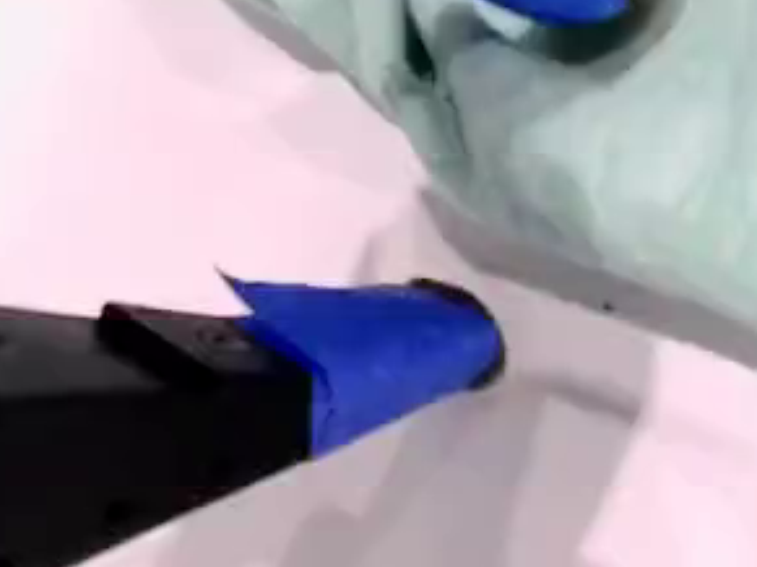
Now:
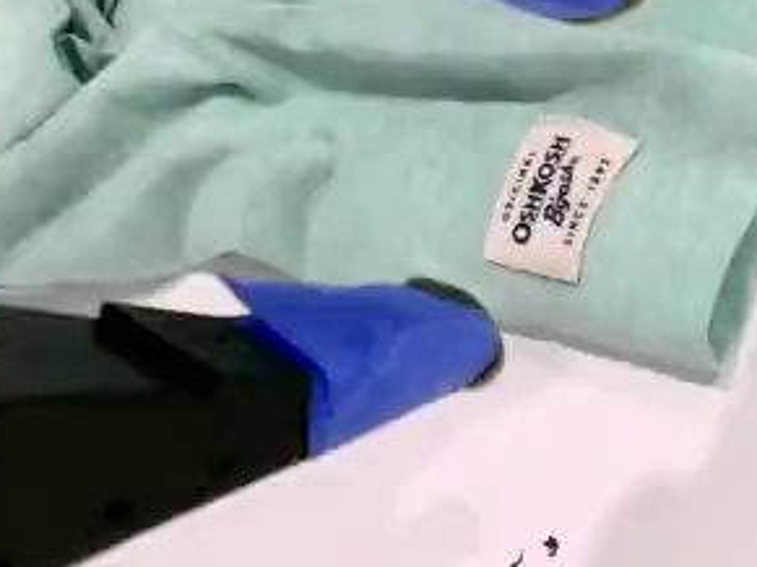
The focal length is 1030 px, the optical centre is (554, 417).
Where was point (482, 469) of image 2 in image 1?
out of view
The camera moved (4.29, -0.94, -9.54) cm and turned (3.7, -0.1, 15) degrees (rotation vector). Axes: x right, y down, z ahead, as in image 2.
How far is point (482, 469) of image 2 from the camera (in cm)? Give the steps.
In image 1: out of view, so can't triangulate
Depth by eye ≈ 17.0 cm
